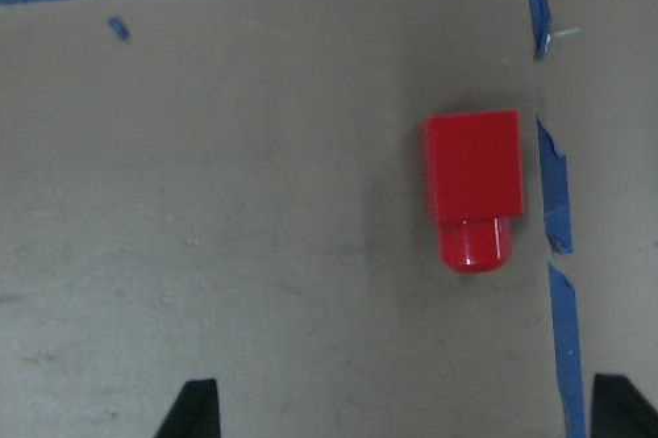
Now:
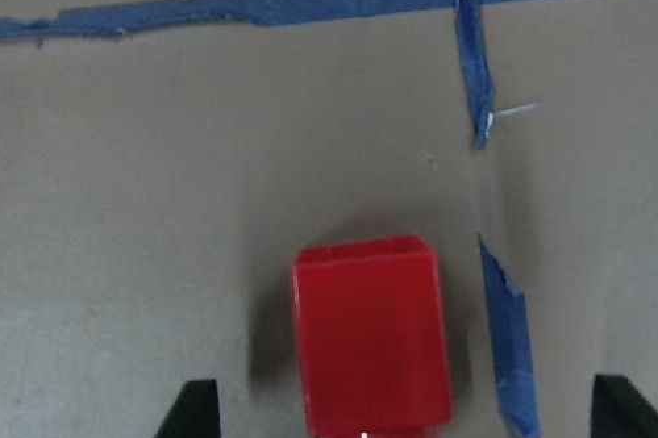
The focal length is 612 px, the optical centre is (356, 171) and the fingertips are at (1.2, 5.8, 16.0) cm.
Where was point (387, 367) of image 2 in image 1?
[483, 180]
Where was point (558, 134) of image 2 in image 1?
[593, 50]
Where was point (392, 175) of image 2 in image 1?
[482, 74]
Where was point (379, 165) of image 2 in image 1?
[473, 66]
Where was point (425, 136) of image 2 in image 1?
[504, 48]
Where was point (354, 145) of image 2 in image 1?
[457, 53]
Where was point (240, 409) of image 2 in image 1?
[386, 211]
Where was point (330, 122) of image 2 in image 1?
[442, 38]
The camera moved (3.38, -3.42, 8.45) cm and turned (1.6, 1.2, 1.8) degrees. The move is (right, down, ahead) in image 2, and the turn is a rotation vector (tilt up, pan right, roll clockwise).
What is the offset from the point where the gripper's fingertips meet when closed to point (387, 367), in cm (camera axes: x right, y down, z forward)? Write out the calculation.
Match in image 1: (483, 180)
Lens distortion: small
Corrected for the turn = (483, 180) rotated by (-1.6, -1.2, -1.8) degrees = (470, 193)
Shift in y = 193 − 367 = -174 px
Pixels from centre = 193 − 171 = 22 px
Depth = (focal length × move down − pixels from centre × move ahead) / shift = (612 × (-3.42) − 22 × 8.45) / (-174) = (-2093.04 − 185.9) / (-174) = -2278.94 / (-174) = 13.1 cm
Right of the camera = (x − centre x) × depth / focal length = (387 − 356) × 13.1 / 612 = 0.7 cm
Down from the camera = (y − centre y) × depth / focal length = (367 − 171) × 13.1 / 612 = 4.2 cm
Offset = (right, down, depth) − fingertips = (0.7, 4.2, 13.1) − (1.2, 5.8, 16.0) = (-0.5, -1.6, -2.9) cm
Would closing now pinch that exact spot? no
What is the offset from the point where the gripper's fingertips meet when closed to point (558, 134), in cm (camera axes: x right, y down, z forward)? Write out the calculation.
Match in image 1: (593, 50)
Lens distortion: small
Corrected for the turn = (593, 50) rotated by (-1.6, -1.2, -1.8) degrees = (574, 61)
Shift in y = 61 − 134 = -73 px
Pixels from centre = 61 − 171 = -110 px
Depth = (focal length × move down − pixels from centre × move ahead) / shift = (612 × (-3.42) − (-110) × 8.45) / (-73) = (-2093.04 − (-929.5)) / (-73) = -1163.54 / (-73) = 15.9 cm
Right of the camera = (x − centre x) × depth / focal length = (558 − 356) × 15.9 / 612 = 5.2 cm
Down from the camera = (y − centre y) × depth / focal length = (134 − 171) × 15.9 / 612 = -1.0 cm
Offset = (right, down, depth) − fingertips = (5.2, -1.0, 15.9) − (1.2, 5.8, 16.0) = (4.0, -6.8, -0.1) cm
Would closing now pinch that exact spot? no
